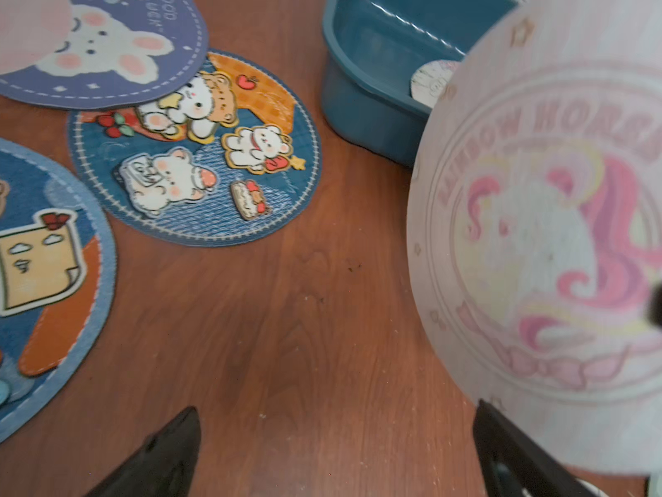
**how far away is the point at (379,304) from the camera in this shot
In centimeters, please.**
21.3 cm, roughly.

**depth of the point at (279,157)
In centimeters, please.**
23.5 cm, roughly.

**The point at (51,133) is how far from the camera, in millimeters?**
About 193 mm.

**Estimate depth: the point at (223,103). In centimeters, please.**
Maybe 23.8 cm.

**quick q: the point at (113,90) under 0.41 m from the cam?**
yep

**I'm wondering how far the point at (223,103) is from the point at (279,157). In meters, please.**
0.063 m

